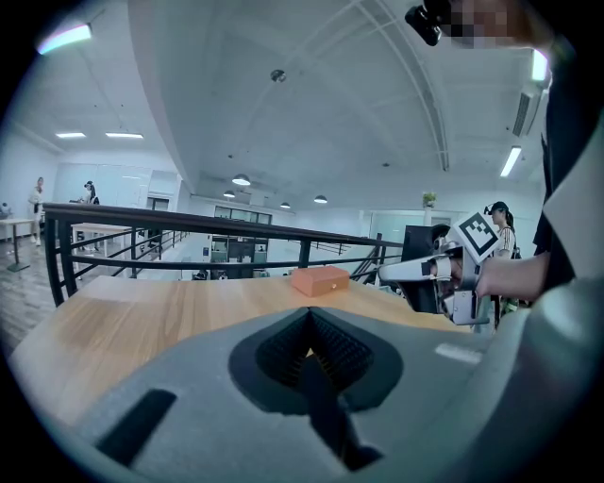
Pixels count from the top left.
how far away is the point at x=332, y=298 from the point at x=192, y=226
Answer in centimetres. 69.0 centimetres
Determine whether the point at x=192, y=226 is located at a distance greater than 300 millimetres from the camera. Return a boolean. True
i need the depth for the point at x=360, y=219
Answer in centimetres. 591.6 centimetres
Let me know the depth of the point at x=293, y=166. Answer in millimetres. 4860 millimetres
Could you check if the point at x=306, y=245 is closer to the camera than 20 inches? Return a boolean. False
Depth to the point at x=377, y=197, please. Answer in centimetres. 490.3 centimetres
